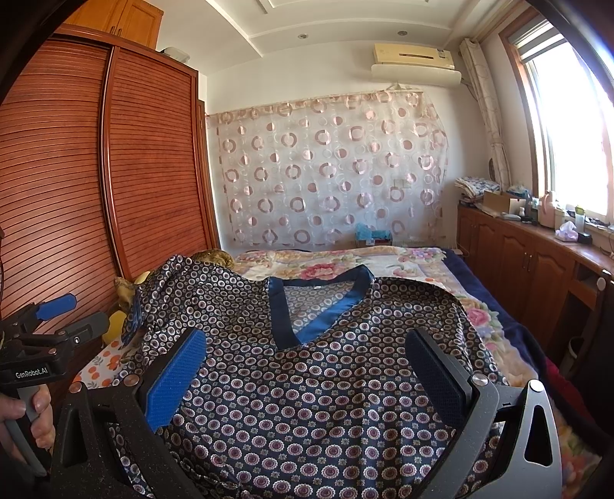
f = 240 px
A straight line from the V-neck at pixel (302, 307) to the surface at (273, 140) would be 7.4 ft long.
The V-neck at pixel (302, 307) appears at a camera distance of 1.5 ft.
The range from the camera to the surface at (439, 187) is 6.8 ft.
